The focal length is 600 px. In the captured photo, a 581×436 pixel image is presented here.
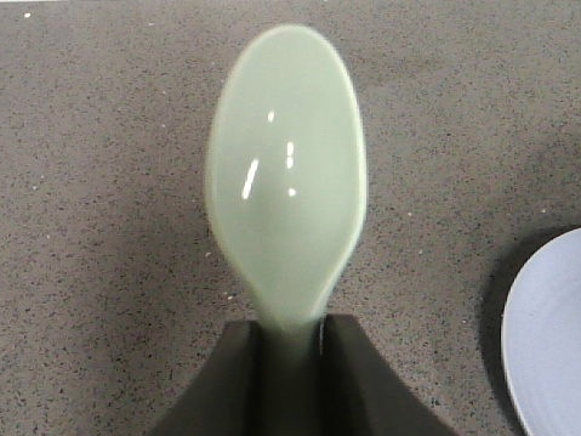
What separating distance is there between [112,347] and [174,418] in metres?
0.343

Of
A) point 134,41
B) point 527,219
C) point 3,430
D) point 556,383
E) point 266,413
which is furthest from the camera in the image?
point 134,41

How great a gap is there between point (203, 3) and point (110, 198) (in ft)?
0.755

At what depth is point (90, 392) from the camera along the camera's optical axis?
389 millimetres

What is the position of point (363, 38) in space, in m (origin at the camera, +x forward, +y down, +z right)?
(0.572, -0.171, 0.070)

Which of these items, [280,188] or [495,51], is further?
[495,51]

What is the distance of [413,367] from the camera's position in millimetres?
414

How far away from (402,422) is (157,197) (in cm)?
40.4

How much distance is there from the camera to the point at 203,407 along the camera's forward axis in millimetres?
85

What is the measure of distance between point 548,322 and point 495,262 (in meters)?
0.057

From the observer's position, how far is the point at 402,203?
0.481 m

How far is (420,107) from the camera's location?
535 millimetres

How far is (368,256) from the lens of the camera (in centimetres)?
45.4

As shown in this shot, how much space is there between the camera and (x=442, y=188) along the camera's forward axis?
1.613 ft

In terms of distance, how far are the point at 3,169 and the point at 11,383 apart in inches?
6.62

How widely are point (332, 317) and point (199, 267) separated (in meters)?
0.332

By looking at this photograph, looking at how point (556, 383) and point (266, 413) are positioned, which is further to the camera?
point (556, 383)

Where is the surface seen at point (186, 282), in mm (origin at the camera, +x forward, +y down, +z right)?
(432, 46, -74)

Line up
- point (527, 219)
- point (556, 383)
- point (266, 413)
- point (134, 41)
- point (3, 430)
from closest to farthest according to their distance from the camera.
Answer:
1. point (266, 413)
2. point (3, 430)
3. point (556, 383)
4. point (527, 219)
5. point (134, 41)

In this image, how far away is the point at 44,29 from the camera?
541 mm

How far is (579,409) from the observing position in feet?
1.312

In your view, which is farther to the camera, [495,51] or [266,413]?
[495,51]

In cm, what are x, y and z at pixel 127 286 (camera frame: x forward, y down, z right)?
(42.7, 4.8, -11.5)
